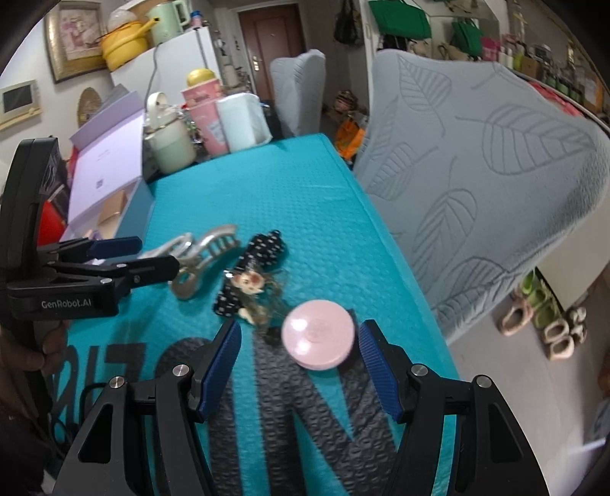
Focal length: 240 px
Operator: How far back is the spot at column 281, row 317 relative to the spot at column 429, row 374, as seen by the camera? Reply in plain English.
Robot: Around 12.0 centimetres deeper.
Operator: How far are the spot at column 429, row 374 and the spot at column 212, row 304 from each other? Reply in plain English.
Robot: Somewhere around 19.1 centimetres.
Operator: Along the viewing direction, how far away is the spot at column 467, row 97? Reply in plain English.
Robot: Depth: 18.5 centimetres.
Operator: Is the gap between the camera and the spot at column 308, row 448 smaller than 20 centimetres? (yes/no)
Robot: yes
